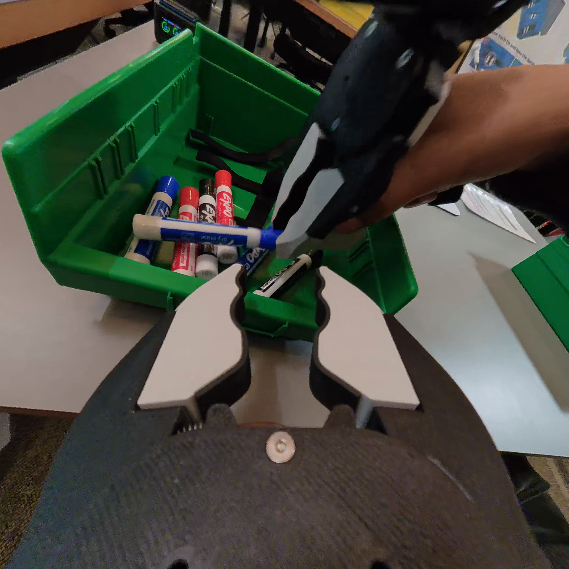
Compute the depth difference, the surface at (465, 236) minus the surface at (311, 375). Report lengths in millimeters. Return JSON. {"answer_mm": 446}
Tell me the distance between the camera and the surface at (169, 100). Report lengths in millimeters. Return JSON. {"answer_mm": 217}
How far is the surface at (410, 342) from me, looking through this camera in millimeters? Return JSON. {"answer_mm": 80}
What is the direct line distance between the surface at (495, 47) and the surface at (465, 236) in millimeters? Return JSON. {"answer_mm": 311}
